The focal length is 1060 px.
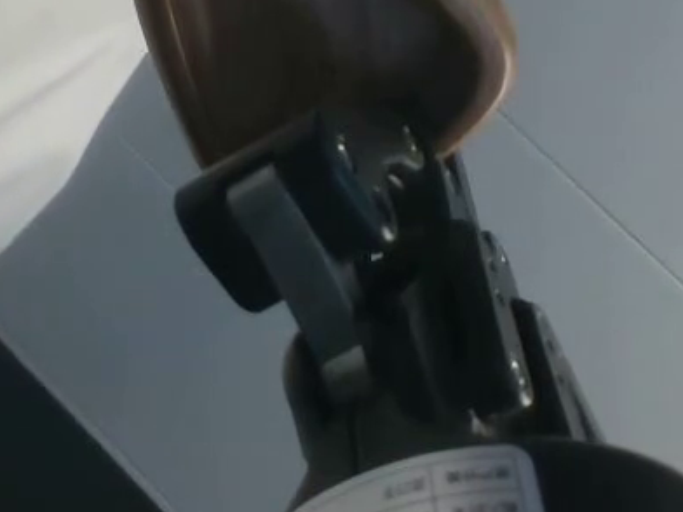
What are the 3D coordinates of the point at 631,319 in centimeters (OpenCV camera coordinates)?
(37.0, 8.2, 138.7)

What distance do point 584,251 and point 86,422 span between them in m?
0.837

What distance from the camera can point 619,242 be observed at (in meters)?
1.365

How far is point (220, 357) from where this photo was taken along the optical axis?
159.1cm

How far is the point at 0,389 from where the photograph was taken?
5.395 feet

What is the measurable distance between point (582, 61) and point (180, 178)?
1.907 feet

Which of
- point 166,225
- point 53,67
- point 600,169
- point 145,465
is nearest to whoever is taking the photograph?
point 53,67

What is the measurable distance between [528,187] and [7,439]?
0.869m

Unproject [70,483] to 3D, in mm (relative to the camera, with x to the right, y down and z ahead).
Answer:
(-421, 354, 1618)

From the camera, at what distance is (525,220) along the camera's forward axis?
138.9cm

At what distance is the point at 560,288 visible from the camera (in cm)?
140.0

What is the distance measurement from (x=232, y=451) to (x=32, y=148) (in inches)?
36.82

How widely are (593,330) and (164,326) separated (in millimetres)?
631

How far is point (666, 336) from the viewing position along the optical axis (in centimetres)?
138.1

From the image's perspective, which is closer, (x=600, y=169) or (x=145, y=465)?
(x=600, y=169)

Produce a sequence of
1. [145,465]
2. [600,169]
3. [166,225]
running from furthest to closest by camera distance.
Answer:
1. [145,465]
2. [166,225]
3. [600,169]

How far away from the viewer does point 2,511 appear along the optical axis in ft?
5.018

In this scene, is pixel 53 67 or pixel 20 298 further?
pixel 20 298

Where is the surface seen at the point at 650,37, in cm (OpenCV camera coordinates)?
(36.2, -25.6, 129.2)

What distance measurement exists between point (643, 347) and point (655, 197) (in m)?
0.197

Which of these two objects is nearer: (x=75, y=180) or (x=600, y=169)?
(x=600, y=169)

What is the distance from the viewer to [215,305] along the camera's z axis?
5.151ft

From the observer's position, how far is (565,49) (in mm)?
1321
